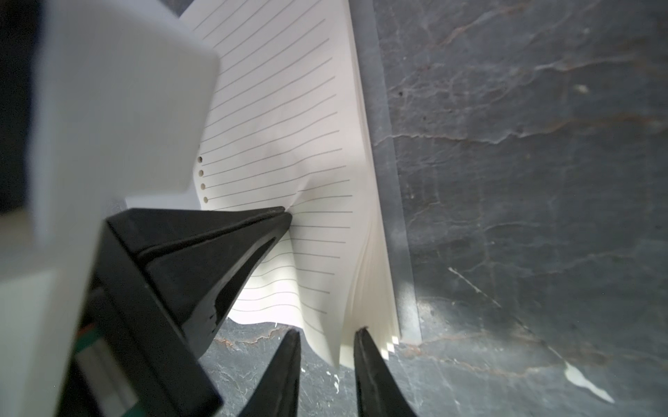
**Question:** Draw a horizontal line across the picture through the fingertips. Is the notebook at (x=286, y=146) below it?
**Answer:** No.

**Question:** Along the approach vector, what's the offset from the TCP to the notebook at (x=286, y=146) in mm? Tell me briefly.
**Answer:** 73 millimetres.

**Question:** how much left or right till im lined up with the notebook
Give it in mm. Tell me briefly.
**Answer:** About 25 millimetres left.

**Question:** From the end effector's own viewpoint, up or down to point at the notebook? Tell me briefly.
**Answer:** Up, toward the notebook.

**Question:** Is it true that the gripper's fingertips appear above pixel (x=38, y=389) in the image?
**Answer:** Yes.

